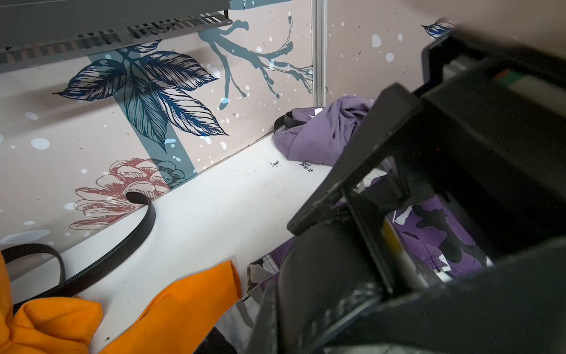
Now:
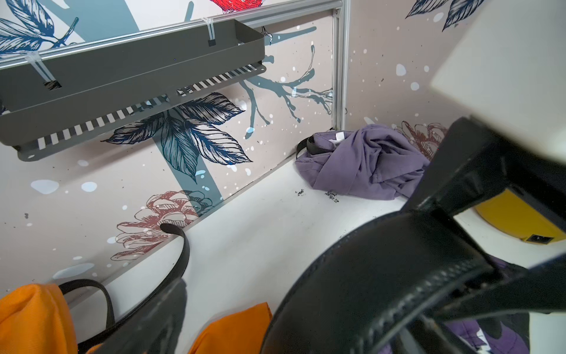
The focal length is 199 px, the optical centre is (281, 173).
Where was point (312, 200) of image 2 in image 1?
[286, 170]
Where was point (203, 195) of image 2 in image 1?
[174, 166]
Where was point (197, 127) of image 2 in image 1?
[165, 91]
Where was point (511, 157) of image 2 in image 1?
moved
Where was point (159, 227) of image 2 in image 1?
[125, 196]
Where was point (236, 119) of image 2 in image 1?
[209, 86]
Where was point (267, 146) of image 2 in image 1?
[243, 120]
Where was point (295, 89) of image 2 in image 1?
[273, 62]
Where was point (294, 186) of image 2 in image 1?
[269, 158]
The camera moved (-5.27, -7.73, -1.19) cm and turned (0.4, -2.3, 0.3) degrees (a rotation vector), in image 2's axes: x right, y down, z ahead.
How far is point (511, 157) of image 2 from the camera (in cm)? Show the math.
Same point in image 1: it moved, so can't triangulate
Depth ≈ 10.5 cm
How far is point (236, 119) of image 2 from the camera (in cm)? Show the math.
Same point in image 1: (209, 86)
Lens distortion: small, but non-square pixels can throw off triangulation
Depth ≈ 59.4 cm
